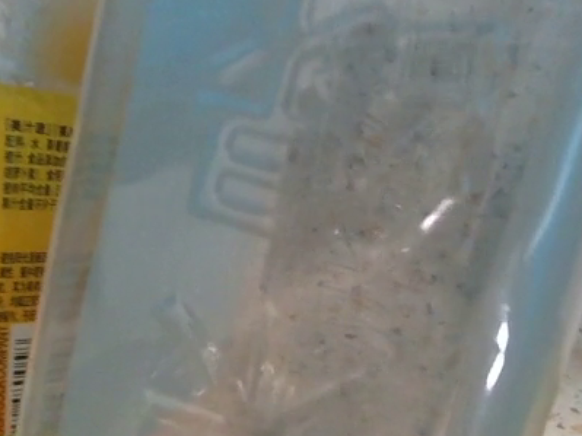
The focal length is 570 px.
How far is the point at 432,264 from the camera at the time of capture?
131 mm

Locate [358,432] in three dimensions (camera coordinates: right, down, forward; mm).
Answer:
(16, 52, 135)

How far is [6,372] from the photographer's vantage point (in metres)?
0.11

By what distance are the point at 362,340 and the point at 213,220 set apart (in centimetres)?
4.8

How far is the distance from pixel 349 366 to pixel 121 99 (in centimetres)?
9.0

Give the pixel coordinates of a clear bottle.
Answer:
(350, 225)

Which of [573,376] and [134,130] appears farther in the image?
[134,130]

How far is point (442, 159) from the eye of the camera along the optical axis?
0.13m

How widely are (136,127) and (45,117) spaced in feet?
0.15

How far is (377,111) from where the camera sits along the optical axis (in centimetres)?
13.7

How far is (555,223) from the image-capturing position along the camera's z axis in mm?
123

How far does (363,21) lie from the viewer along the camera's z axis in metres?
0.14

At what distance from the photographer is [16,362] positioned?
10.8 cm

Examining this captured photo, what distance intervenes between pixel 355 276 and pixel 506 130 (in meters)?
0.05

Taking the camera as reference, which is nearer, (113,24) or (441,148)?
(441,148)

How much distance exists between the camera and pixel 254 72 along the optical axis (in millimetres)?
147

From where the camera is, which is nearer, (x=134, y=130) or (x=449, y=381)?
(x=449, y=381)

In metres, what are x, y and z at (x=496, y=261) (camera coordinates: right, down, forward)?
(0.047, 0.010, 0.126)
